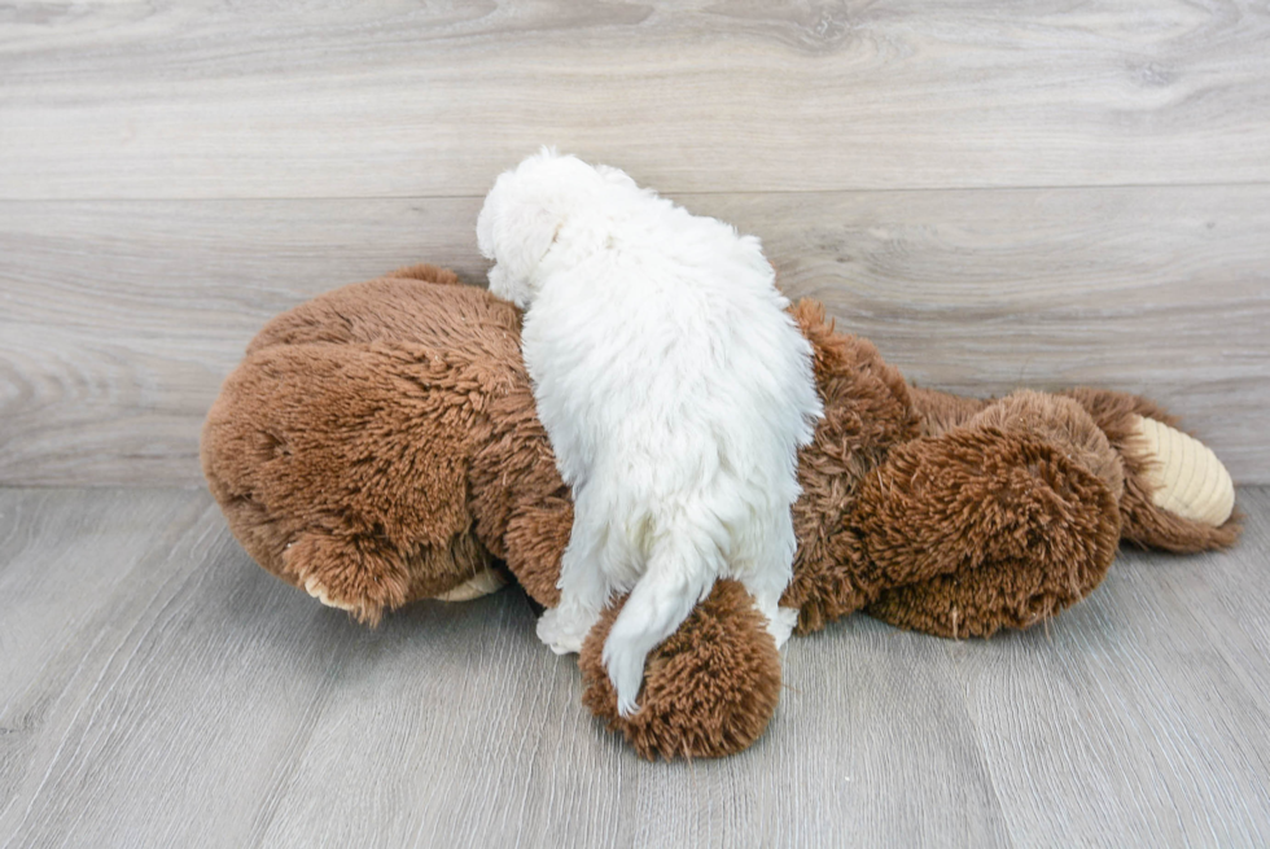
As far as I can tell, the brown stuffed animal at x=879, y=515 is 79 centimetres from the camera.
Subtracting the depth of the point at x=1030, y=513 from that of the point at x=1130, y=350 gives 16 centimetres.
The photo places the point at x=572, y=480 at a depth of 76 centimetres.
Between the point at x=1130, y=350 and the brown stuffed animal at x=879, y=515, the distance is 27 centimetres.
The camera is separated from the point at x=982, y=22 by 84 centimetres.
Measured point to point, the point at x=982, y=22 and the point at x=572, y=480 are 41 centimetres apart.
